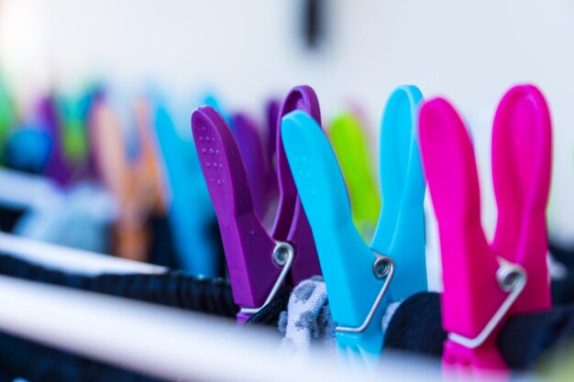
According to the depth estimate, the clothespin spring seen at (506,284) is 255 mm from the camera.
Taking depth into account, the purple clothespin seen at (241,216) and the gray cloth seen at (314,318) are 33 mm apart.
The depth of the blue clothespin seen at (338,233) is 267 mm.
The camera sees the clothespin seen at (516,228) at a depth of 263 mm.
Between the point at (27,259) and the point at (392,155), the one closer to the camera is the point at (392,155).
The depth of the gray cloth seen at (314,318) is 287 mm.
